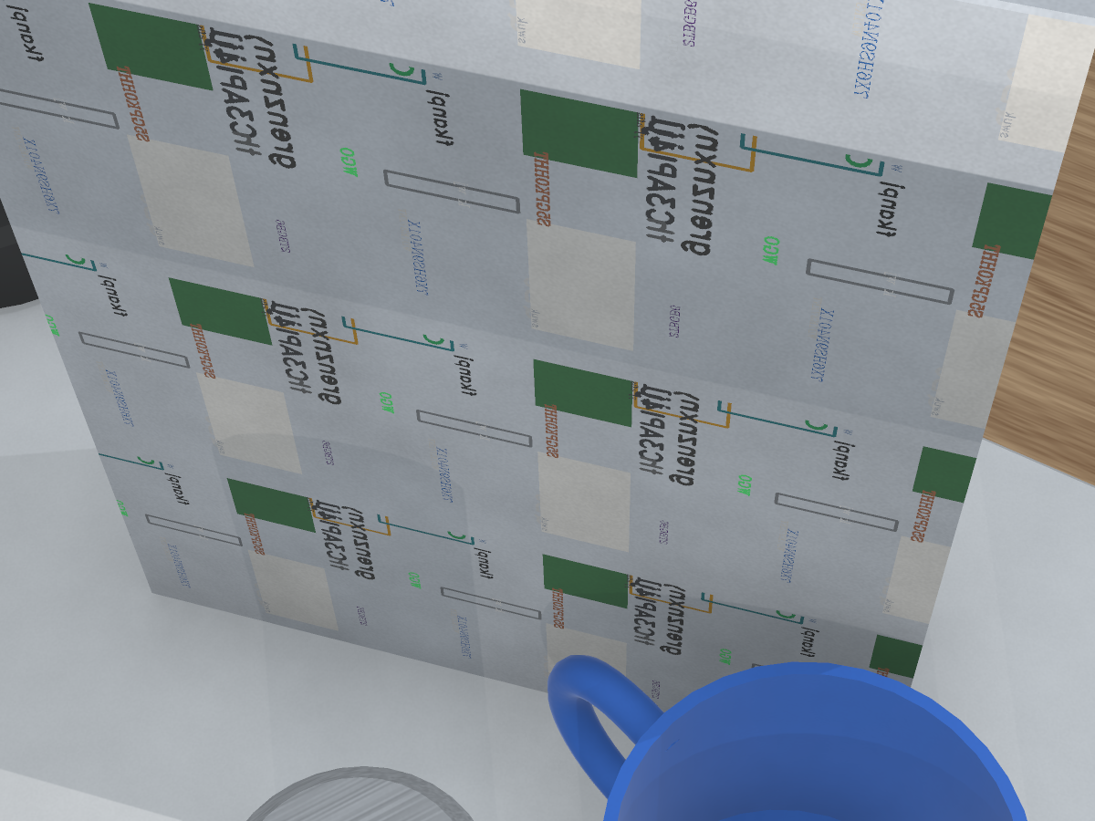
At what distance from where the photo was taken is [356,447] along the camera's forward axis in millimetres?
458

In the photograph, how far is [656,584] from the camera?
1.545 ft

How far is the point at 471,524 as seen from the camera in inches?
18.60

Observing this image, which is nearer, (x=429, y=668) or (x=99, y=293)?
(x=99, y=293)

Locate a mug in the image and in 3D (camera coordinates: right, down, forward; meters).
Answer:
(778, 748), at (0.055, 0.081, 0.482)

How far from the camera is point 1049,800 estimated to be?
518 mm

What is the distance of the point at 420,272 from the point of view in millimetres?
395

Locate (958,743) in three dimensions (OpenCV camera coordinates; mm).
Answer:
(90, 73, 442)

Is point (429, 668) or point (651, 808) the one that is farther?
point (429, 668)

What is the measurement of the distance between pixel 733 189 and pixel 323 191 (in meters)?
0.082

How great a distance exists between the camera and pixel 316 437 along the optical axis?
1.508 ft

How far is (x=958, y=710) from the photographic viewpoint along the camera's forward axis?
1.746ft

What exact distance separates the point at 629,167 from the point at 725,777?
7.61 inches

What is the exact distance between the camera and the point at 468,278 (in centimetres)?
39.2

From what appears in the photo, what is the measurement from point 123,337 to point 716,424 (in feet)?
0.443

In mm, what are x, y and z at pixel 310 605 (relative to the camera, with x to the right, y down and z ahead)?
(-62, 51, 534)

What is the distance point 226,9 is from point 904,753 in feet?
0.766

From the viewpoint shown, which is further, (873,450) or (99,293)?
(99,293)
